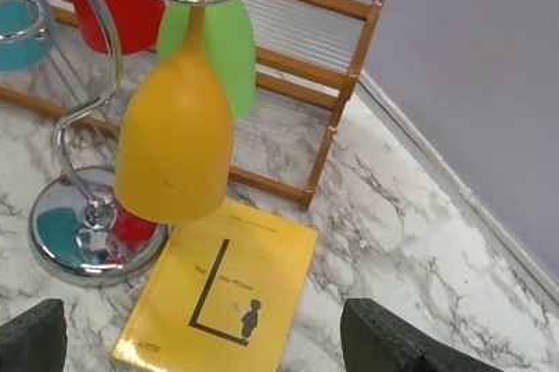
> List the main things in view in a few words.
Yellow book, hanging coloured cups, chrome stand, wooden-framed rack
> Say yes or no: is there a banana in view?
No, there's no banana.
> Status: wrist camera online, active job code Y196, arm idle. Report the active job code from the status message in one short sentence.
The active job code is Y196.
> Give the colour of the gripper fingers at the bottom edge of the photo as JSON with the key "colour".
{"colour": "black"}
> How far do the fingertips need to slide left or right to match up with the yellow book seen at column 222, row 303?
right 0.003 m
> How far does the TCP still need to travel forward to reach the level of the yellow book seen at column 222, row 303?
about 0.217 m
